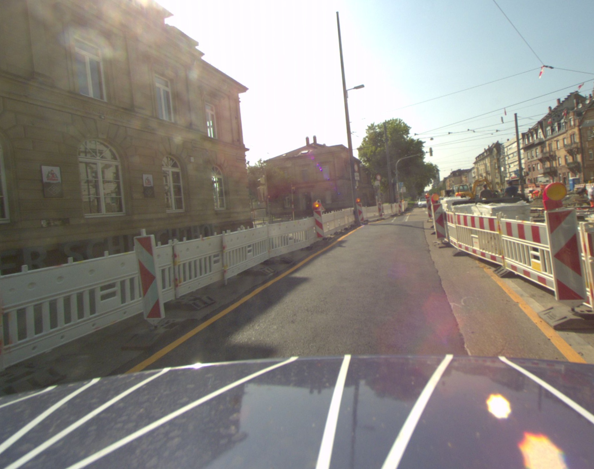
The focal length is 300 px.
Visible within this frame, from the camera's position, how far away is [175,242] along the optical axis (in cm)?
1455

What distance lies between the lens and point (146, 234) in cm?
1389

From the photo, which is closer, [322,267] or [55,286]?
[55,286]

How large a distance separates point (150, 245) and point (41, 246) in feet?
10.8

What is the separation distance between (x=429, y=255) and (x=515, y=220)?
2.65m

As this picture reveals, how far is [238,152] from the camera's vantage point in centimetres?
2104

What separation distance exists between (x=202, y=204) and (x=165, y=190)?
5.96 feet

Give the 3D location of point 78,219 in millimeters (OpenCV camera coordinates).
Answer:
(-7092, -570, 11488)

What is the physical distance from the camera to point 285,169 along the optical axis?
50113mm

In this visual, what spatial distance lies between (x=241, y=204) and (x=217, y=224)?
2850mm

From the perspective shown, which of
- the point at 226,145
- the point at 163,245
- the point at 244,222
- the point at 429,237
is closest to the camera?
the point at 429,237

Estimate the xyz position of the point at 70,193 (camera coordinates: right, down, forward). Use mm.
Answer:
(-7233, -1430, 11264)

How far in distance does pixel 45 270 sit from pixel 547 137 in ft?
267

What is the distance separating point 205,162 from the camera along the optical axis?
18.1 m

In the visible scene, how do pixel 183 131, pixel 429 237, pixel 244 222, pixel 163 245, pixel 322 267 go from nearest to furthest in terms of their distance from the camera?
pixel 322 267 < pixel 429 237 < pixel 163 245 < pixel 183 131 < pixel 244 222

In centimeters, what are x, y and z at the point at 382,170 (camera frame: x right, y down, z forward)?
(1646, -1206, 5431)

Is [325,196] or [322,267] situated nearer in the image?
[322,267]

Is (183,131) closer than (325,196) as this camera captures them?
Yes

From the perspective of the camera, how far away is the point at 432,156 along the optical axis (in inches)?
1127

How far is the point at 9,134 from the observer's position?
986 cm

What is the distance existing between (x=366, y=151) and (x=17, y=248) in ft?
177

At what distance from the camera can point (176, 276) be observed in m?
5.61

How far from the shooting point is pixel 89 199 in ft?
39.8
